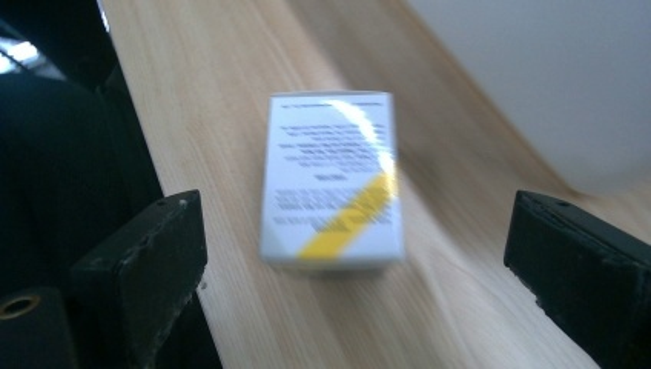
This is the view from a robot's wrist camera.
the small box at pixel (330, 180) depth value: 4 in
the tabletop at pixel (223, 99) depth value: 7 in
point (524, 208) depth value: 3 in
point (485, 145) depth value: 6 in
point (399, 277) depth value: 6 in
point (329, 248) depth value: 4 in
